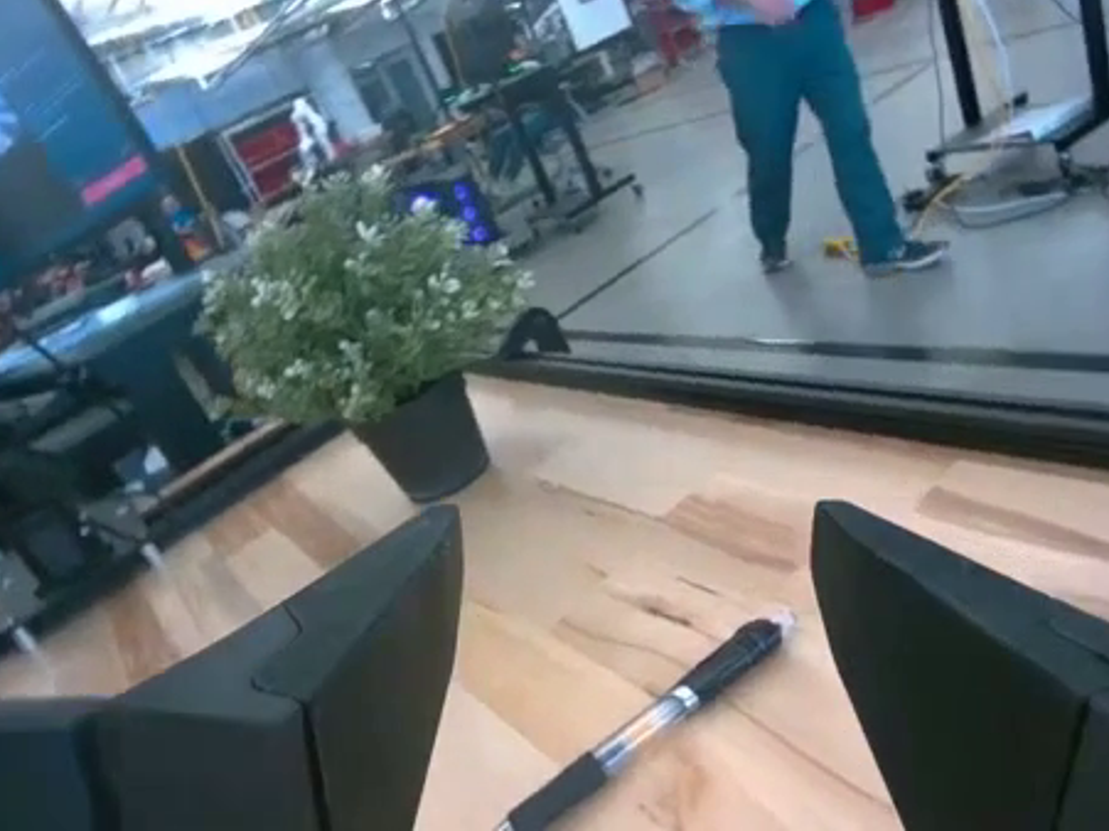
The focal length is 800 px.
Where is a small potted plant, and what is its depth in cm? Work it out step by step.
Position in the image: (357, 311)
Opposite edges: (322, 419), (437, 210)
Apparent size = √((437 − 322)² + (419 − 210)²) = 239 px
Real size ≈ 14.9 cm
Depth = focal length × real size / apparent size = 800 × 14.9 / 239 = 49.9 cm
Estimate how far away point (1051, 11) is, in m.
3.81
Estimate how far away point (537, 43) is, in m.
4.90
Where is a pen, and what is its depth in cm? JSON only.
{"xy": [758, 638], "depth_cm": 30.8}
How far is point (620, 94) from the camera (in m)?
5.24
